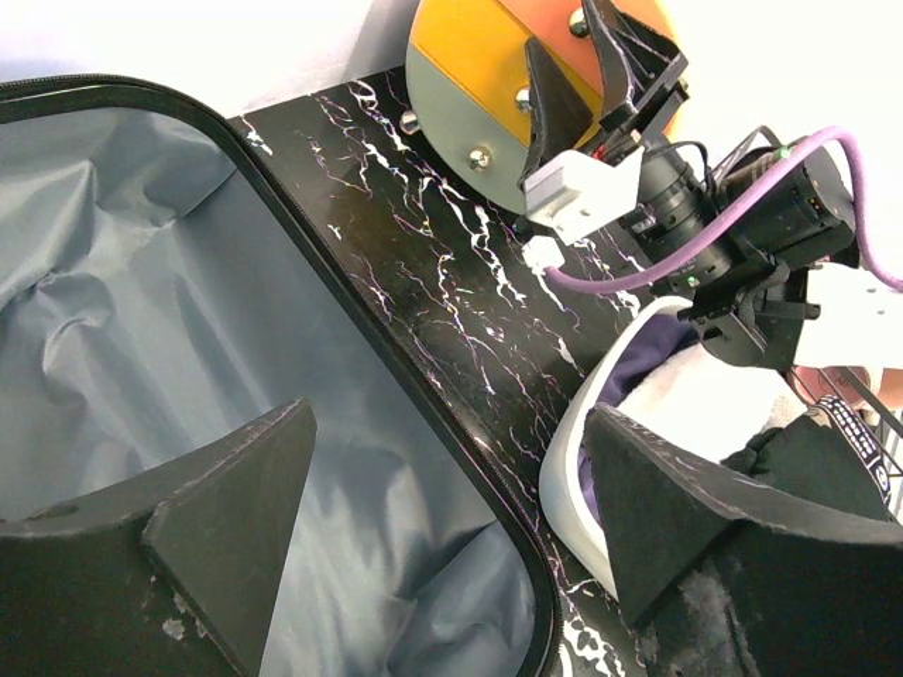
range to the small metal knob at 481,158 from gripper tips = 0.401 metres
